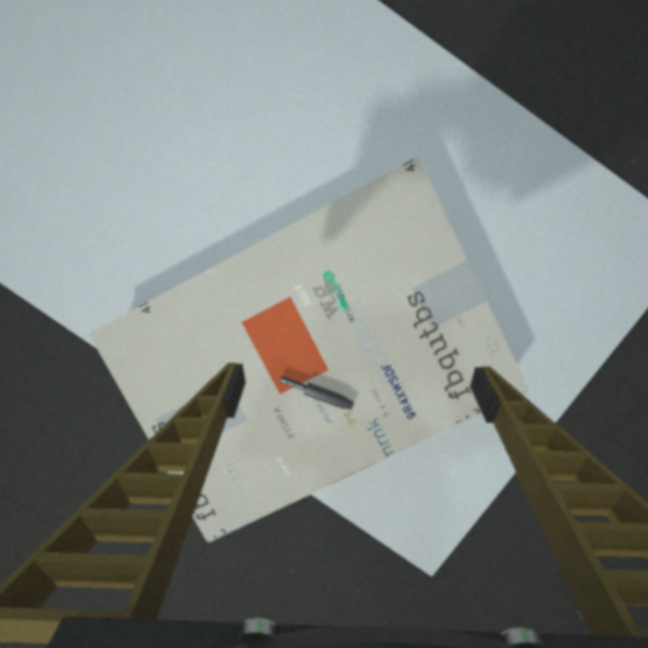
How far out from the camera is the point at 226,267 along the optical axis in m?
0.18

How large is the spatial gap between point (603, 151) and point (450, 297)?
12.4cm

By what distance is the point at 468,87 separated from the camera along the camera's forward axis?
0.643 ft

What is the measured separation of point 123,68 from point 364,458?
0.25m

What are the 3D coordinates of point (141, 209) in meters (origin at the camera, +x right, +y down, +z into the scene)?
(-0.106, -0.066, 0.207)

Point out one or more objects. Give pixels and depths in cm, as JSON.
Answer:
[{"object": "plug", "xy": [321, 393], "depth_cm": 17.8}, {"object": "book", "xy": [326, 324], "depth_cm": 18.2}]

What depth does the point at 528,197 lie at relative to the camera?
0.651 feet

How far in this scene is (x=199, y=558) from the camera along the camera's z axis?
223 mm

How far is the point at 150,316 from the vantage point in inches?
7.32

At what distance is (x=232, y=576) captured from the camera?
0.733ft

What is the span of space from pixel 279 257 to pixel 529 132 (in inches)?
6.07

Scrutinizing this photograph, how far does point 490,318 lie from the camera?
0.18 m

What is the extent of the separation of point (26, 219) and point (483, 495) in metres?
0.32

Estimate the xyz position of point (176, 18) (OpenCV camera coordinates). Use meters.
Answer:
(-0.082, -0.167, 0.200)

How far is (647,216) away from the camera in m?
0.20
